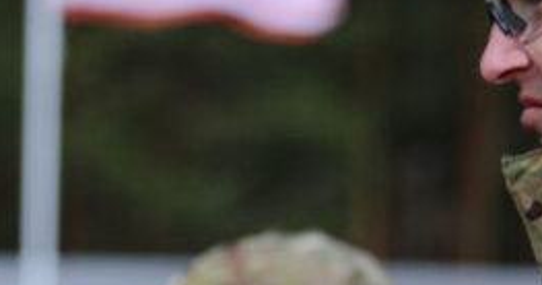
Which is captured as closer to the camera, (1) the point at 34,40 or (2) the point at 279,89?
(1) the point at 34,40

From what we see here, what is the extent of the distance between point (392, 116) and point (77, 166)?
16.2 ft

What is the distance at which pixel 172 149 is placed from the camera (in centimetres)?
2648

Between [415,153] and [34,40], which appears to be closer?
[34,40]

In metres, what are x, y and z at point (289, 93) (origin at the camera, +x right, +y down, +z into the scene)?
(0.27, -0.70, 25.62)

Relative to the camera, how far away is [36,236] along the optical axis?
25.0 meters

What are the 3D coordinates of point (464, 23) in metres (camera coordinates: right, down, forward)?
(2.86, -1.75, 26.16)

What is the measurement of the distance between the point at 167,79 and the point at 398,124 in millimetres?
3592

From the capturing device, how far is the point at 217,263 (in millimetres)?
4092

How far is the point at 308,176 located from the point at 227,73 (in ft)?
6.43

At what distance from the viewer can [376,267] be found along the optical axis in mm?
4204

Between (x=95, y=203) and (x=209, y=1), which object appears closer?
(x=209, y=1)

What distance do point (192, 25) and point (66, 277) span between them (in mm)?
9472

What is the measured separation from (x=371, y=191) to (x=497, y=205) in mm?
2063

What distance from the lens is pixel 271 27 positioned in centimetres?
1253

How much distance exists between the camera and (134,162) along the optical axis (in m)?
25.7

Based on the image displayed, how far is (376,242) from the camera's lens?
2595cm

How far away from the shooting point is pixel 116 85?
85.3 feet

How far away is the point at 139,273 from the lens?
56.6ft

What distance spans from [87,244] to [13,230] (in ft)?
5.49

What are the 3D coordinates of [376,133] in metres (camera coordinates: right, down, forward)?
(1.55, -0.14, 26.23)
